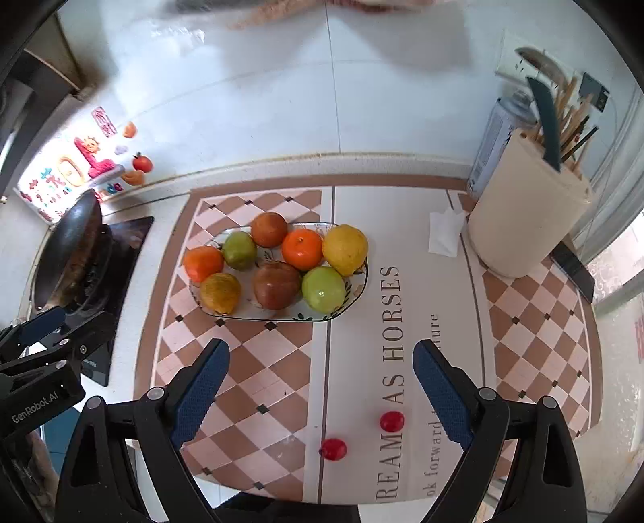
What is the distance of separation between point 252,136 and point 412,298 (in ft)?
1.283

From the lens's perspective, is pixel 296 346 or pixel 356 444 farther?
pixel 296 346

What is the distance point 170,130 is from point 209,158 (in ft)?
0.359

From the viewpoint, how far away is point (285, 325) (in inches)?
13.49

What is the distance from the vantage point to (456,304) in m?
0.327

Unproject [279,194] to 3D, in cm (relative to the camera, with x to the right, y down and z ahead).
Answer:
(-8.0, -15.1, 45.9)

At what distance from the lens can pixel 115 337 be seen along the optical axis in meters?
0.357

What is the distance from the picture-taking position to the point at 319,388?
29.9cm

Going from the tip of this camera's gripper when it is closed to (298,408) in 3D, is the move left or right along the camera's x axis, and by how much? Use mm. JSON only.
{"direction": "left", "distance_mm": 31}

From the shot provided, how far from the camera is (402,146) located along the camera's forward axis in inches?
15.90

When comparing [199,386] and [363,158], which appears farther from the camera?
[363,158]

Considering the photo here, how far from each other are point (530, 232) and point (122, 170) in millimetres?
813

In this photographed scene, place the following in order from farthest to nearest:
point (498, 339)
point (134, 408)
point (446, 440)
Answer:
1. point (498, 339)
2. point (446, 440)
3. point (134, 408)

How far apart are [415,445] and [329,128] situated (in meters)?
0.508

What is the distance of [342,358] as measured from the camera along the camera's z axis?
31.5cm

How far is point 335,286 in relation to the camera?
30.5cm

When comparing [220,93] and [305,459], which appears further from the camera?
[220,93]

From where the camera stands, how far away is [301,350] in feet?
1.065

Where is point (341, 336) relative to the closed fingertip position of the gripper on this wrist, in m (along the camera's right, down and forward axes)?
(0.027, 0.049, 0.198)

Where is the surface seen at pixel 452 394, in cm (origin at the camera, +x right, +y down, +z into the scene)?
(4.6, 4.2, 7.1)

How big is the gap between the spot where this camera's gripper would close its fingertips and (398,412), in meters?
0.210

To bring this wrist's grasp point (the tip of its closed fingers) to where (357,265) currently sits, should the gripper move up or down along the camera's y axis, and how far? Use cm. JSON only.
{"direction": "up", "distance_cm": 4.6}

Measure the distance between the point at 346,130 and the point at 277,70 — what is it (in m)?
0.163

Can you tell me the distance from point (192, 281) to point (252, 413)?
210 mm

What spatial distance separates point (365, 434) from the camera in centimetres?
26.4

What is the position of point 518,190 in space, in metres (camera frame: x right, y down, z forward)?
(0.251, -0.106, 0.228)

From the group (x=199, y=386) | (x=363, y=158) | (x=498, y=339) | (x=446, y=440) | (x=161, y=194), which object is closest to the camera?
(x=199, y=386)
